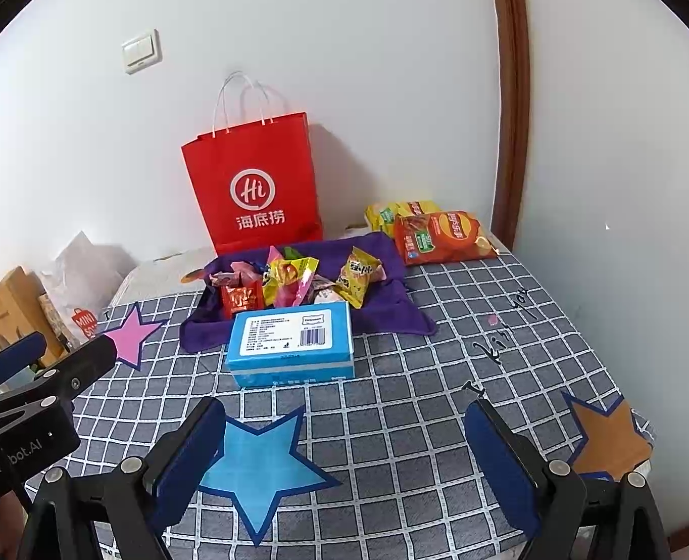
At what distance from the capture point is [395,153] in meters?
0.66

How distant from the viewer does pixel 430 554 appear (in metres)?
0.20

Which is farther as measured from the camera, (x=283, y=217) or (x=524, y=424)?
(x=283, y=217)

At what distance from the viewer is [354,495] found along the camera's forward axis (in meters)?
0.25

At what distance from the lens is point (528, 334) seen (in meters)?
0.40

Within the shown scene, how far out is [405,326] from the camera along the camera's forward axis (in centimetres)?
42.8

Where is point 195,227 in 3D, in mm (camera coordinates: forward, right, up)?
(685, -358, 135)

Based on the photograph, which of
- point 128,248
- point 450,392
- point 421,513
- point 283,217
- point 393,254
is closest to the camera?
point 421,513

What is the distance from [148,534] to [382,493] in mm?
278

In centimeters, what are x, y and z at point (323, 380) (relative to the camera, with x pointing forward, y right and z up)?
(37.6, -2.6, -12.5)

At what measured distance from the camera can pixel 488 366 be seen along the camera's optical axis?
366 millimetres

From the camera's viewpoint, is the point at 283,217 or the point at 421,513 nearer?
the point at 421,513

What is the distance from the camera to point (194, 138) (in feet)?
1.86

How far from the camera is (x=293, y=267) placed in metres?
0.46

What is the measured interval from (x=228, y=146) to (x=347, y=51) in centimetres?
31.1

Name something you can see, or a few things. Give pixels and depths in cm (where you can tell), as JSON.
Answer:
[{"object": "orange chip bag", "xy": [440, 236], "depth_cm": 55.5}, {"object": "grey checked cloth", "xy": [415, 401], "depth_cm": 34.2}, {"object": "orange star", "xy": [607, 435]}, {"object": "blue box", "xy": [291, 342], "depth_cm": 36.1}, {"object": "red paper bag", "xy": [253, 187], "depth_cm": 53.8}]

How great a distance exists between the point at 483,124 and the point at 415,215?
326 millimetres

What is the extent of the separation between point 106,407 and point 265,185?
0.47 metres
